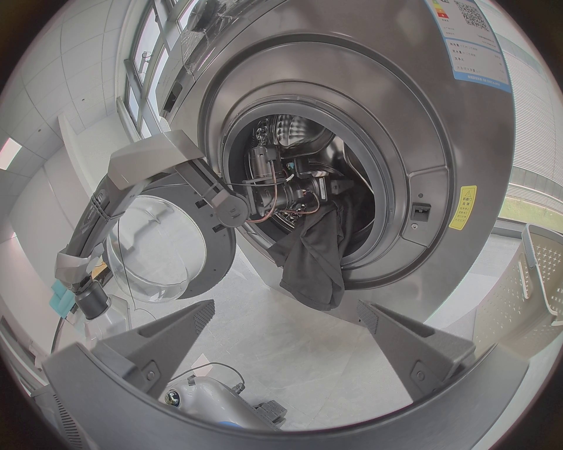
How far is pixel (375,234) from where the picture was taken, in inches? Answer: Depth: 7.7 in.
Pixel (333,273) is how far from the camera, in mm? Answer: Roughly 263 mm.
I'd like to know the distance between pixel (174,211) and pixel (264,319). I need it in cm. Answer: I get 51.9 cm.
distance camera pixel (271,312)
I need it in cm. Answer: It's about 57.8 cm away.
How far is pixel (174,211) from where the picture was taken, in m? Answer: That's 0.314 m.
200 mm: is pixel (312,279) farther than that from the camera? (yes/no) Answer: yes
